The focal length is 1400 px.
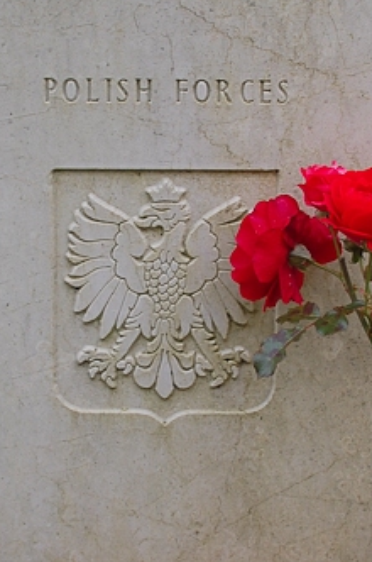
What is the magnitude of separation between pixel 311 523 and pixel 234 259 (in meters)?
0.57

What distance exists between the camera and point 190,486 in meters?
2.58

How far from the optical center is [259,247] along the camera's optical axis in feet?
7.53

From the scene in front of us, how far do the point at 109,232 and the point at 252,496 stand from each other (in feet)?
1.82

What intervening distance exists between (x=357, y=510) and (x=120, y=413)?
0.47 m

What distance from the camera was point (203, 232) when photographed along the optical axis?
8.18 feet

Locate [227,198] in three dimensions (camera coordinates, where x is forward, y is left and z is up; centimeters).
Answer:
(249, -7, 15)

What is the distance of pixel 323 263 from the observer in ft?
7.66

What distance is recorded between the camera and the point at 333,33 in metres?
2.41

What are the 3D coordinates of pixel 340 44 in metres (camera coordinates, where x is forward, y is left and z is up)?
(2.41, -0.27, 0.41)

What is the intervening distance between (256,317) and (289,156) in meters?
0.30

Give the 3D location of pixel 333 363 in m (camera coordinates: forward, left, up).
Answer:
(2.53, -0.27, -0.15)

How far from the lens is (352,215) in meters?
2.18

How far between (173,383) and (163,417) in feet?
0.23

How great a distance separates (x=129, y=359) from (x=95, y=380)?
0.07 meters

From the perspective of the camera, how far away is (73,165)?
2.46m

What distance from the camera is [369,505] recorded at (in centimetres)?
258

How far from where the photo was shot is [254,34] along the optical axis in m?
2.41
